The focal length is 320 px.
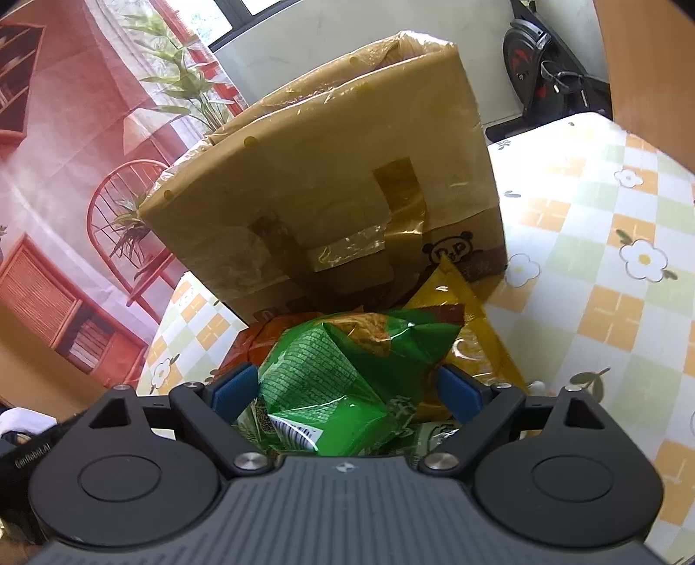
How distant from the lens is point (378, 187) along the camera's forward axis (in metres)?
0.239

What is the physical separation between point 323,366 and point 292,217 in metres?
0.168

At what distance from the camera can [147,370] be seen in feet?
1.501

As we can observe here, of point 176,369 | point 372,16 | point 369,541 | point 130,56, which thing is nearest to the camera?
point 369,541

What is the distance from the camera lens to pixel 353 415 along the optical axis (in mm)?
115

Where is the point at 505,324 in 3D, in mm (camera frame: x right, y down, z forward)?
(145, 32, 268)

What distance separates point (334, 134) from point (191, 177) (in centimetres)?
12.0

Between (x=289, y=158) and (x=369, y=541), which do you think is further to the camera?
(x=289, y=158)

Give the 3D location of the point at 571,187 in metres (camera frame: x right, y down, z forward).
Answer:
(0.284, -0.126, 0.320)

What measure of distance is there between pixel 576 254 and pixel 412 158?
0.201m

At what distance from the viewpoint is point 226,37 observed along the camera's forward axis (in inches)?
48.87

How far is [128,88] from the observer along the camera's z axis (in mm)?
844

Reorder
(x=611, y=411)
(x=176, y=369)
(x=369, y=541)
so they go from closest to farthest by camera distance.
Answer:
(x=369, y=541) < (x=611, y=411) < (x=176, y=369)

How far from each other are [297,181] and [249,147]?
0.045m

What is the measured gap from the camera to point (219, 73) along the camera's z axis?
3.872ft

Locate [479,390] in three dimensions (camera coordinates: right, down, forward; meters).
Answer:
(0.042, 0.032, 0.092)

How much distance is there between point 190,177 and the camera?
0.230 m

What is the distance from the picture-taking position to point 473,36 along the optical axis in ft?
3.722

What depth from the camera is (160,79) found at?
3.105 ft

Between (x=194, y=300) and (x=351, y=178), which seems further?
(x=194, y=300)

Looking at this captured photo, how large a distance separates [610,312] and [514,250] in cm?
12.6

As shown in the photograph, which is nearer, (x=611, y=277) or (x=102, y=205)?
(x=611, y=277)

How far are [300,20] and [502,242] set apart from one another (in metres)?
1.536
